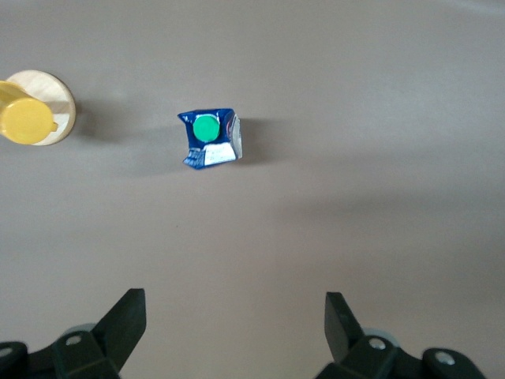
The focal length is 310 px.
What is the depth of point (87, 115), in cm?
55.9
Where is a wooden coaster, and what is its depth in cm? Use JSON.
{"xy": [57, 98], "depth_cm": 54.0}
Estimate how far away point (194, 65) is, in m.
0.550
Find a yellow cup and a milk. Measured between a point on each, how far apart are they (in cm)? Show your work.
Yellow cup: at (25, 120), depth ≈ 41.5 cm
Milk: at (209, 138), depth ≈ 37.1 cm
Gap across the image ≈ 26.1 cm
Depth gap = 41.5 - 37.1 = 4.4 cm
Distance = sqrt(gap across the image^2 + depth gap^2) = sqrt(26.1^2 + 4.4^2) = 26.5 cm
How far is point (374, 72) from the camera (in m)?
0.559
